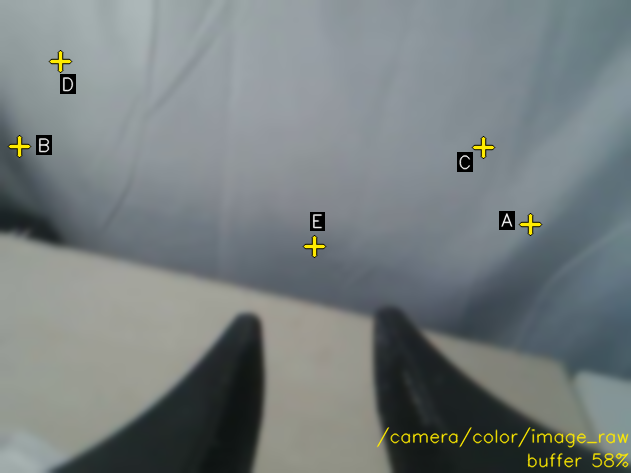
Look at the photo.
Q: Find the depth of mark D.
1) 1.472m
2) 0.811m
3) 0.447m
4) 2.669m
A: 2
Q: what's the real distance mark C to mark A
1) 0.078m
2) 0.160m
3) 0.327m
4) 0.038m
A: 2
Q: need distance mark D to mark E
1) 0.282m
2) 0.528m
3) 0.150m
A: 2
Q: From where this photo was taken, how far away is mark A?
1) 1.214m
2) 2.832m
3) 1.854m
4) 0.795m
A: 4
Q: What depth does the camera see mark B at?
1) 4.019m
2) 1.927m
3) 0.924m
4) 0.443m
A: 3
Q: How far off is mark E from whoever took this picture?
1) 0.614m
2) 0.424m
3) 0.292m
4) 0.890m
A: 4
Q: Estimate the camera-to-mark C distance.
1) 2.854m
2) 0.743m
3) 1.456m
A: 2
